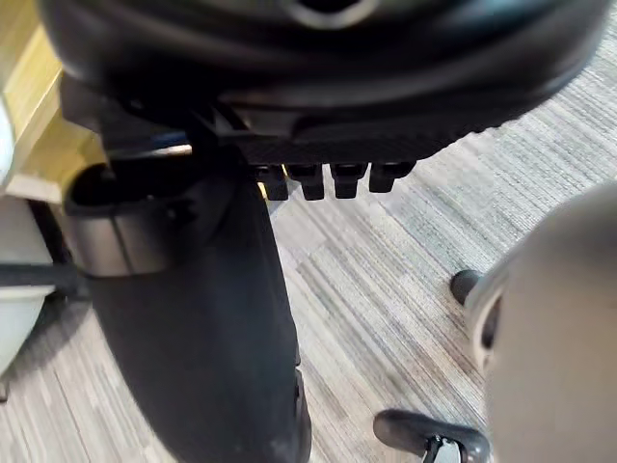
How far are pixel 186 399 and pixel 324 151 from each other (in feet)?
0.179

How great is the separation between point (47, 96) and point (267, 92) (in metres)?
0.320

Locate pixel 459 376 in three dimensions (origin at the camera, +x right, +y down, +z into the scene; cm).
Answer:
(24.7, 24.2, 50.0)

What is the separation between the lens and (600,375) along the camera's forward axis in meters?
0.129

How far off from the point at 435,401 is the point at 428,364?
0.062m

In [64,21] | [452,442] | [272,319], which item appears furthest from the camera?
[452,442]

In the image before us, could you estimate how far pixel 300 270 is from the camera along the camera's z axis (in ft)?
2.076

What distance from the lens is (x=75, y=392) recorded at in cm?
81.2

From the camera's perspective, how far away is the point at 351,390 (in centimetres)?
56.2

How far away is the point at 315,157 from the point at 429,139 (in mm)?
24

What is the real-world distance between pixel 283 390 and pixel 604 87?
703mm

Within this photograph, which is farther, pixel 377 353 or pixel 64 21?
pixel 377 353

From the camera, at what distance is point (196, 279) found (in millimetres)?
48

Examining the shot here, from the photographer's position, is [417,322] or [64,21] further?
[417,322]

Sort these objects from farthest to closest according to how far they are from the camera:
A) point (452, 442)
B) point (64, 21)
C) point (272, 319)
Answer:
point (452, 442)
point (272, 319)
point (64, 21)

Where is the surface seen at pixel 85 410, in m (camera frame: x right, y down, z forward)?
(-0.644, 0.485, 0.791)

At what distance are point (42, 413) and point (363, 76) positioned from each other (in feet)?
4.279

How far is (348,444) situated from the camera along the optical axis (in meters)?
0.552

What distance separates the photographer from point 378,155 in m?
0.067

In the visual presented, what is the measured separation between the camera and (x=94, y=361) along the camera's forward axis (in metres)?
0.799

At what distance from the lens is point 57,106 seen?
0.806 feet

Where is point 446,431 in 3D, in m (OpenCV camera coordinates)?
(0.223, 0.334, 0.493)

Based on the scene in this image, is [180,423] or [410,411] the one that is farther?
[410,411]
